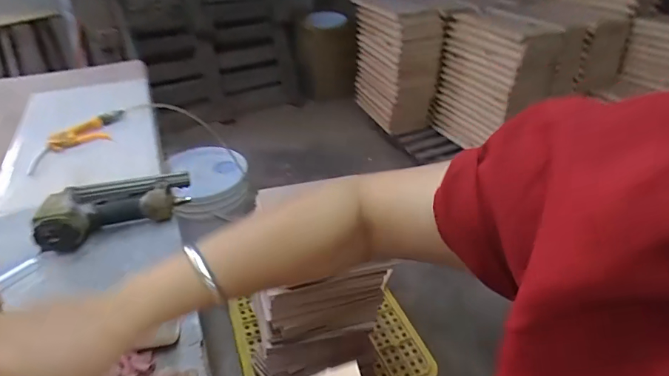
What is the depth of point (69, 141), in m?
0.915
